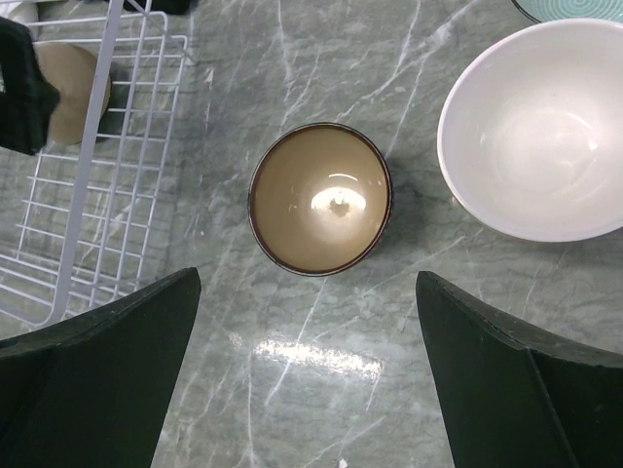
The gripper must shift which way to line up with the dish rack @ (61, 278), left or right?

The answer is left.

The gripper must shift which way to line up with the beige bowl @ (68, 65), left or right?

The answer is left.

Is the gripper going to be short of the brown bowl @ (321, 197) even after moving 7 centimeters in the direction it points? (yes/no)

yes

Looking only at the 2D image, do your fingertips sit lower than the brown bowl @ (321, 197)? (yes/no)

Yes.

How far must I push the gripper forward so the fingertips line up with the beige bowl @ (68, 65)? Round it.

30 centimeters along the approach axis.

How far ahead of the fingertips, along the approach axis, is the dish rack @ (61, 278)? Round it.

8 centimeters in the pointing direction.

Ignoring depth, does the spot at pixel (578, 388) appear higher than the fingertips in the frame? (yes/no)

No.

